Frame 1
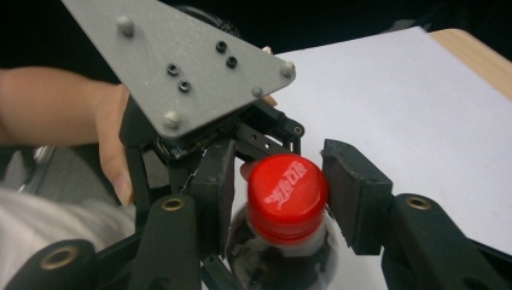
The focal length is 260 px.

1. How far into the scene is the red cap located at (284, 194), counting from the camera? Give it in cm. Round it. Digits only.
10
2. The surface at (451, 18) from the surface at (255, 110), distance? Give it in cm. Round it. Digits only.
143
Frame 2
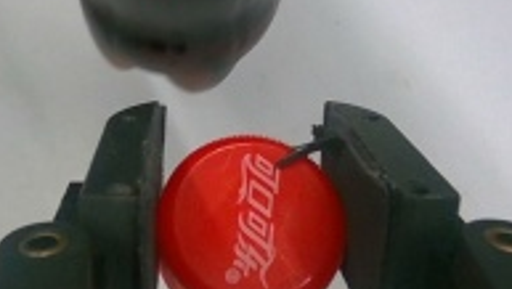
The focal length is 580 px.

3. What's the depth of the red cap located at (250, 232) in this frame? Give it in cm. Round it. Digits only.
8
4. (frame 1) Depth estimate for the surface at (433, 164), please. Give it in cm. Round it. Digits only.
34
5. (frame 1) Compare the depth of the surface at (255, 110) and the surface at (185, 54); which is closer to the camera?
surface at (185, 54)
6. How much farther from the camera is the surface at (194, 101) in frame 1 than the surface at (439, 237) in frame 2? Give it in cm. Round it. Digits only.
3
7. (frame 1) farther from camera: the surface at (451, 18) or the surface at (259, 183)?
surface at (451, 18)
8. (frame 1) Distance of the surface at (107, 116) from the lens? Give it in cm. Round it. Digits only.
17
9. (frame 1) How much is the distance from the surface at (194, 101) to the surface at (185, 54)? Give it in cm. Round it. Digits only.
2
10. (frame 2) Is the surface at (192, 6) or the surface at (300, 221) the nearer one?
surface at (300, 221)
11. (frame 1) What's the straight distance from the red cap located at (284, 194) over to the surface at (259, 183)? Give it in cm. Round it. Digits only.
1
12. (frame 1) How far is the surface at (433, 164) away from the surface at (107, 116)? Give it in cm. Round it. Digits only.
37
